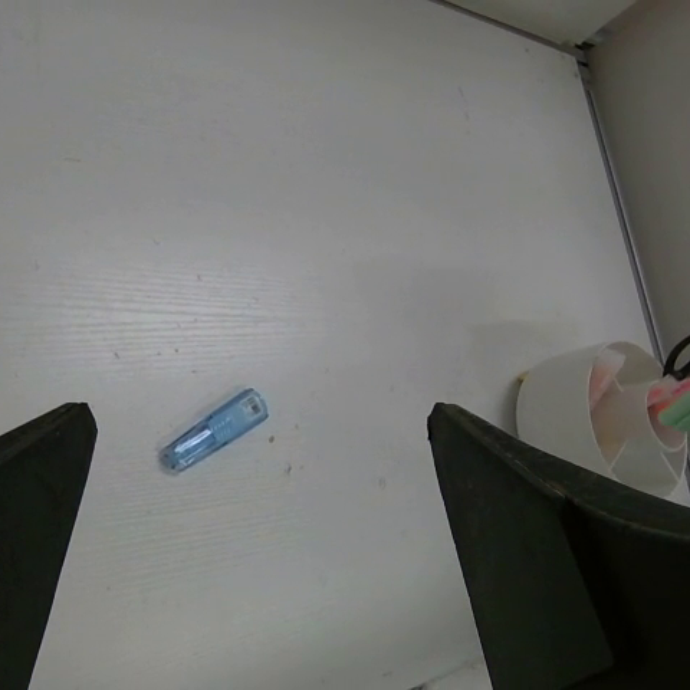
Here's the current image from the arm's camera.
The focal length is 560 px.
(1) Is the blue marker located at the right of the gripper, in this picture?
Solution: no
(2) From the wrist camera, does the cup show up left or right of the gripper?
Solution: right
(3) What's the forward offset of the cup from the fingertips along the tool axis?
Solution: 182 mm
